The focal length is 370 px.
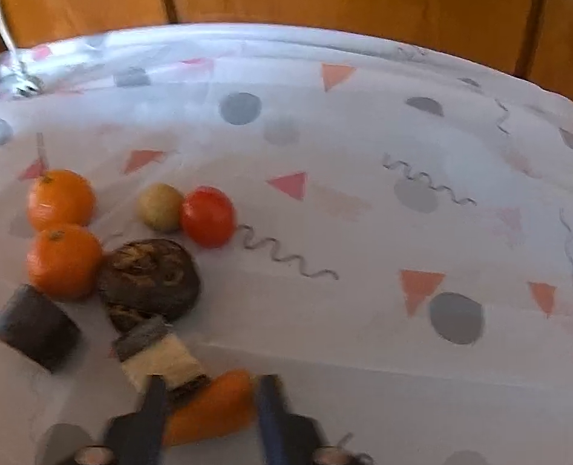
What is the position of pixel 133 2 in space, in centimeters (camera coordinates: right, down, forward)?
(-15.6, -27.4, 34.4)

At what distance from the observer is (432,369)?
0.148m

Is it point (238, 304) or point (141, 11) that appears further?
point (141, 11)

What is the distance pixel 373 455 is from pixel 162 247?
12.6 centimetres

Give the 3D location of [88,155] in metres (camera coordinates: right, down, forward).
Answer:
(-0.140, -0.061, 0.239)

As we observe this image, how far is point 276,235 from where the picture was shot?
0.645 ft

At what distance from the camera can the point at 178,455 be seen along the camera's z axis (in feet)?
0.387

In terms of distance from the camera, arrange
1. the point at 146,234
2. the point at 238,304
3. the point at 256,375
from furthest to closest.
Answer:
the point at 146,234, the point at 238,304, the point at 256,375

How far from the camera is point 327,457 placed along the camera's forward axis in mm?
75

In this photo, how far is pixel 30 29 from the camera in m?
0.362

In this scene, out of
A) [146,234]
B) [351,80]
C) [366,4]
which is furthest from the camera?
[366,4]

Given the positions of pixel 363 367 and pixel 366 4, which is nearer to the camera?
pixel 363 367

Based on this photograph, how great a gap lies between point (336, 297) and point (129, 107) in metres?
0.217

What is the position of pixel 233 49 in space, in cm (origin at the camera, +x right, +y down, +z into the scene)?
(-4.1, -17.4, 31.9)

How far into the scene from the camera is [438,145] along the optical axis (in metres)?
0.244

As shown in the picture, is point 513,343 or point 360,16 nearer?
point 513,343

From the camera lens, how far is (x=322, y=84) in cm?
26.3

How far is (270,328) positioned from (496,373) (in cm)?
11.1

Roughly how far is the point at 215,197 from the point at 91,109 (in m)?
0.170

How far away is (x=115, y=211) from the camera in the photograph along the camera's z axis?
8.03 inches

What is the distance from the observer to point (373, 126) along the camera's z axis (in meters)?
0.256

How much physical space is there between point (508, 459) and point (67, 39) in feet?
1.892

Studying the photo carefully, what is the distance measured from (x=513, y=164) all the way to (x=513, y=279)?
0.291ft
